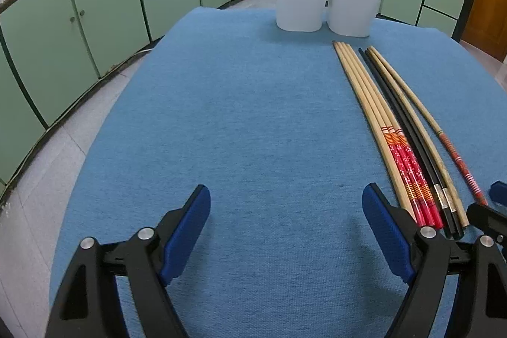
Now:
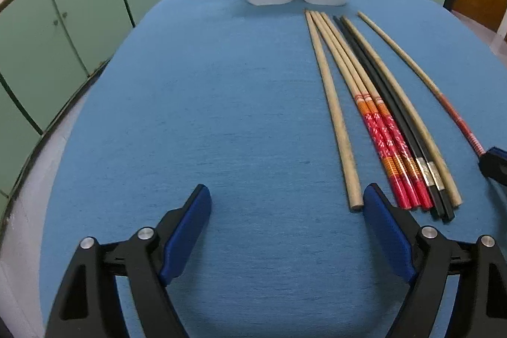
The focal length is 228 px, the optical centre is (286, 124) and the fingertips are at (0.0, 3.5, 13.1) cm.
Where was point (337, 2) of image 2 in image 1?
[361, 33]
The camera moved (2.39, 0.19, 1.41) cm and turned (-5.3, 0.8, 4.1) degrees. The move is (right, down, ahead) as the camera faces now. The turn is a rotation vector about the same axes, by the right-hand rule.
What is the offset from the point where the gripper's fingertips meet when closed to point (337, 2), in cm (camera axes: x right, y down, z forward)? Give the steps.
Same point in image 1: (361, 33)
Lens distortion: large, but it mostly cancels out here
With the camera's turn undone = (361, 33) rotated by (5.3, -0.8, -4.1) degrees = (353, 3)
Parallax in x = 353 - 337 = 16 px
Pixels from centre = 353 - 286 = 67 px
Depth = (focal length · move right - pixels from centre · move ahead) / parallax = (228 · 2.39 - 67 · 1.41) / 16 = (544.92 - 94.47) / 16 = 450.45 / 16 = 28.2 cm
Right of the camera ≈ 7.2 cm
Down from the camera ≈ -17.2 cm
Offset = (right, down, depth) - fingertips = (7.2, -17.2, 28.2) - (0.0, 3.5, 13.1) = (7.2, -20.7, 15.1) cm
Is that point where the fingertips would close? no
